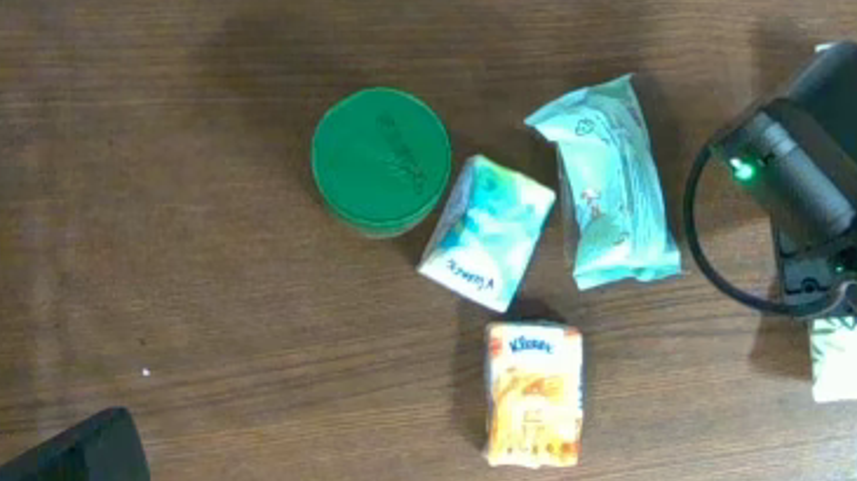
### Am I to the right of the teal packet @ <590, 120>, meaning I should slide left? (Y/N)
N

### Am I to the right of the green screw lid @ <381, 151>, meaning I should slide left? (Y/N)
Y

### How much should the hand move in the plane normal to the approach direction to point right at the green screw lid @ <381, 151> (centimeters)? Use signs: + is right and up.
[-7.0, -7.6]

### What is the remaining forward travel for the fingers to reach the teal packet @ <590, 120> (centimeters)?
32.6

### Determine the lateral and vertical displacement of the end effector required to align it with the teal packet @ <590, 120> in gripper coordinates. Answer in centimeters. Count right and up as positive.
[3.4, -8.7]

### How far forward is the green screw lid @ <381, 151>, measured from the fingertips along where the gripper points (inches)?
10.2

